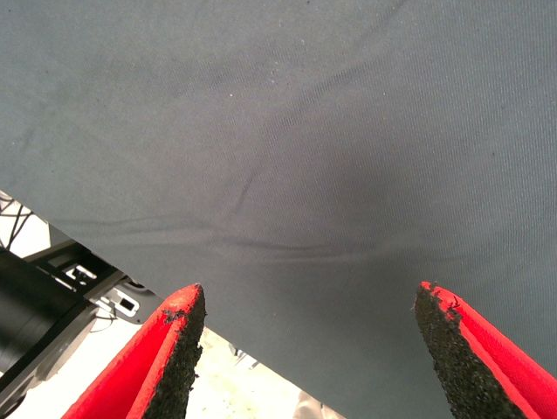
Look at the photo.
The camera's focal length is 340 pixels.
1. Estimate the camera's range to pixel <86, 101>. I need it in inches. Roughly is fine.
about 7 inches
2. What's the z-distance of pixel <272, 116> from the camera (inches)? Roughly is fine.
about 7 inches
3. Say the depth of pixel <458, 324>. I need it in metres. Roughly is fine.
about 0.08 metres
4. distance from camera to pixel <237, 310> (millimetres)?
about 216 millimetres
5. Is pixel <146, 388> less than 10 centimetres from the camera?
yes
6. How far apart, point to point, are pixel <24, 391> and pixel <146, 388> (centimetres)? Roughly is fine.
about 51 centimetres
